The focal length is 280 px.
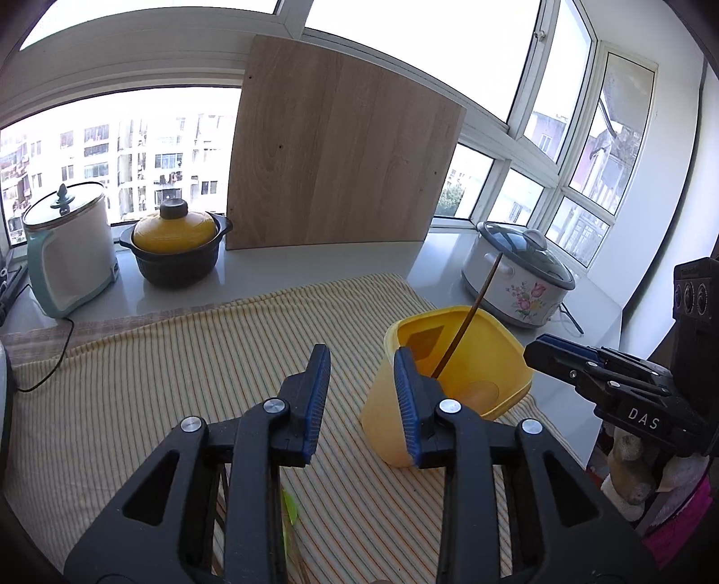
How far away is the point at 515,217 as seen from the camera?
1.306m

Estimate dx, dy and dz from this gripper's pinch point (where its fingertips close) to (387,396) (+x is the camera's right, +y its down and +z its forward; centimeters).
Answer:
(2.3, 6.0, 9.0)

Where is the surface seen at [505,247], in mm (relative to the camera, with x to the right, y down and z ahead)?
(281, -71, 480)

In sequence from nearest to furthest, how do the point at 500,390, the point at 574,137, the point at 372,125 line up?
the point at 500,390
the point at 372,125
the point at 574,137

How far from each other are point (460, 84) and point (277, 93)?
0.597 m

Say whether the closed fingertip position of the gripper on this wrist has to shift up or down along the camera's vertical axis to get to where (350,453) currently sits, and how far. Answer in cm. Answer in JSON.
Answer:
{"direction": "down", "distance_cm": 14.2}

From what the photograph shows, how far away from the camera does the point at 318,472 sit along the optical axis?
225 millimetres

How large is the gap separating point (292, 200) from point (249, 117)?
183 millimetres

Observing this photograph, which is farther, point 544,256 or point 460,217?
point 460,217

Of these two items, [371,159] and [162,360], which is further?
[371,159]

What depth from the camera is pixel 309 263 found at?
529mm

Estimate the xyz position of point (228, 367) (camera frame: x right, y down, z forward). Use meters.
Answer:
(-0.156, 0.098, 0.291)

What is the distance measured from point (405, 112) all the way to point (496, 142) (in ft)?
1.514

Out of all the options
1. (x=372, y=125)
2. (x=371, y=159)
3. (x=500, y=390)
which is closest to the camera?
(x=500, y=390)

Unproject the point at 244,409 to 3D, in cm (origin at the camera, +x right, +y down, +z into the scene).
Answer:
(-12.4, 13.4, 25.6)

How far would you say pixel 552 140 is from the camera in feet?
3.338

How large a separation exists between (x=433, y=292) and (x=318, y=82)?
0.471 m

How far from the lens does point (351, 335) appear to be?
0.396 m

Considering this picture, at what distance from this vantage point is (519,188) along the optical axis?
1154 millimetres

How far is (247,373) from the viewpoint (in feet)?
0.965

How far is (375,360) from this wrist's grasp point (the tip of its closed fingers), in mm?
249

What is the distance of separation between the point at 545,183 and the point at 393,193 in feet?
3.812

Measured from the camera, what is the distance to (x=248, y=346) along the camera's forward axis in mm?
327

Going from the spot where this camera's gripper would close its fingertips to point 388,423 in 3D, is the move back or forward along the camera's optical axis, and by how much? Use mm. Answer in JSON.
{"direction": "forward", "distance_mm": 96}

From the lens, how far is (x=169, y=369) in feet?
0.844

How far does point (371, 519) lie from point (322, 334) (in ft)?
0.822

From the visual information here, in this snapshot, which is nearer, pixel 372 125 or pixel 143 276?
pixel 143 276
